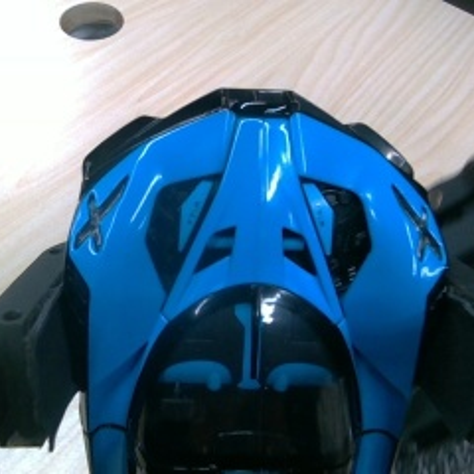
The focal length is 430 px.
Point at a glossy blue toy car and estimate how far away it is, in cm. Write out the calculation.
Position in the image: (257, 259)
Endpoints: (66, 280), (439, 280)
Span in the image = 439 - 66 = 373 px
True span ≈ 6.2 cm
Depth = focal length * true span / span in the image = 430 * 6.2 / 373 = 7.1 cm
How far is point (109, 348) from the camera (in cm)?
7.1
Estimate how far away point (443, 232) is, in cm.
13.3
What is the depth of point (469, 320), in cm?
6.5
